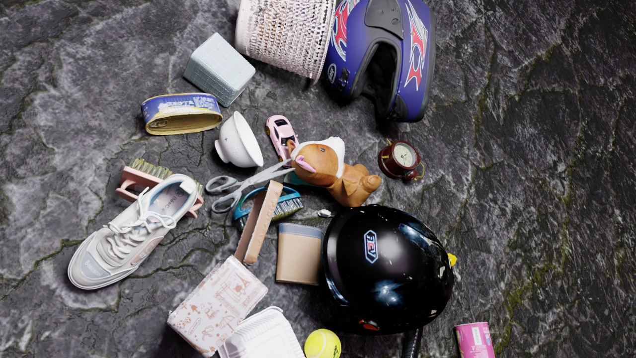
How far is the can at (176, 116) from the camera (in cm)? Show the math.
Edges: (142, 116), (219, 109)
Real size parallel to the image plane ≈ 14.9 cm
Size in pixels = √((219 - 142)² + (116 - 109)²) = 77 px
Focal length ≈ 460 px
Depth = focal length · real size / size in pixels = 460 · 14.9 / 77 = 89.0 cm
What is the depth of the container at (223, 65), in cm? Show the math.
Edges: (195, 49), (242, 91)
Real size parallel to the image plane ≈ 13.1 cm
Size in pixels = √((242 - 195)² + (91 - 49)²) = 63 px
Depth = focal length · real size / size in pixels = 460 · 13.1 / 63 = 95.7 cm
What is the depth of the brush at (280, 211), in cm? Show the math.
Edges: (233, 214), (300, 194)
Real size parallel to the image plane ≈ 13.6 cm
Size in pixels = √((300 - 233)² + (214 - 194)²) = 70 px
Depth = focal length · real size / size in pixels = 460 · 13.6 / 70 = 89.4 cm
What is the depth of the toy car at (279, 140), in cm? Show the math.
Edges: (270, 116), (289, 158)
Real size parallel to the image plane ≈ 9.8 cm
Size in pixels = √((289 - 270)² + (158 - 116)²) = 46 px
Depth = focal length · real size / size in pixels = 460 · 9.8 / 46 = 98.0 cm
